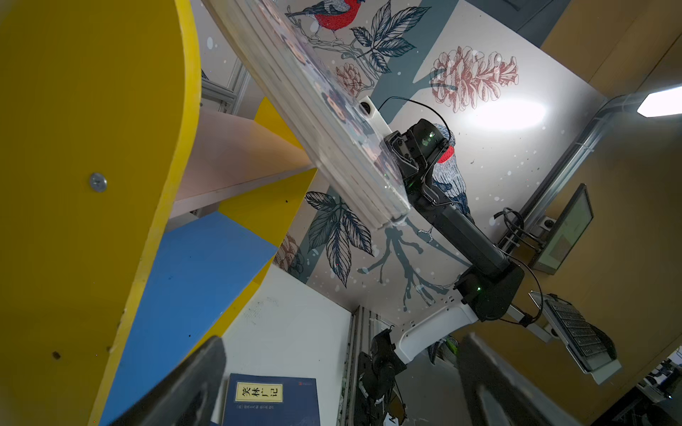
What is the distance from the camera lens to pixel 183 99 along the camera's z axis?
0.123 meters

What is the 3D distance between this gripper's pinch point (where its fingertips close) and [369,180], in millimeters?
80

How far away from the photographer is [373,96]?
2.402ft

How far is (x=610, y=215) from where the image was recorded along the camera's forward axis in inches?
30.97

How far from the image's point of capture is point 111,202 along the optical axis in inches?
5.47

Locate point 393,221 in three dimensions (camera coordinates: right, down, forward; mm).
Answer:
(31, 8, 140)

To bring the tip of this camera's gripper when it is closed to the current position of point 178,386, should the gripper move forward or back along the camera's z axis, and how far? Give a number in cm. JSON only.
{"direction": "back", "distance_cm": 2.5}

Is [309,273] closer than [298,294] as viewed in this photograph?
No

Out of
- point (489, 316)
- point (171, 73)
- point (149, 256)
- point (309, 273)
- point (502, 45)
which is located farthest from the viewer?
point (309, 273)

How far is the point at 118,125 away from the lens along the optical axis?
12.9cm

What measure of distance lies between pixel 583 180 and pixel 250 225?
103.5cm

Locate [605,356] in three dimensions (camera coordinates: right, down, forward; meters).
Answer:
(0.708, 0.372, 0.639)

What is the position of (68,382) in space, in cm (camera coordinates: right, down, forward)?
(-19.6, 11.8, 17.3)

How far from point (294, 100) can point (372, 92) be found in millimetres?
662

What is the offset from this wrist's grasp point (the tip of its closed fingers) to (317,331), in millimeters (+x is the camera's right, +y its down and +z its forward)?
(-65, 287, 606)

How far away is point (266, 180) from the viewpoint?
0.279 m

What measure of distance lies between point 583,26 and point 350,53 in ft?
2.092

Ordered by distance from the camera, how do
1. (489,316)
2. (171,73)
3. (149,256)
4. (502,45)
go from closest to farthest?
(171,73) < (149,256) < (489,316) < (502,45)

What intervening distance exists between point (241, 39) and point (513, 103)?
807 millimetres

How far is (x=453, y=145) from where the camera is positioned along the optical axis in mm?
734

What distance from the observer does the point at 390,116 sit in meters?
0.738

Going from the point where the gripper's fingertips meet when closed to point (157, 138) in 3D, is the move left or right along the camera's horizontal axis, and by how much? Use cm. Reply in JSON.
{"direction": "left", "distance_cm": 9.7}

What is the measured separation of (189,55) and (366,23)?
0.731 meters

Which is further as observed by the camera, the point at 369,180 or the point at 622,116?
the point at 622,116

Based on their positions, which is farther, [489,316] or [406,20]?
[406,20]

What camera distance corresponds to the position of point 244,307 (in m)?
0.636

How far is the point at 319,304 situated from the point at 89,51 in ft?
2.574
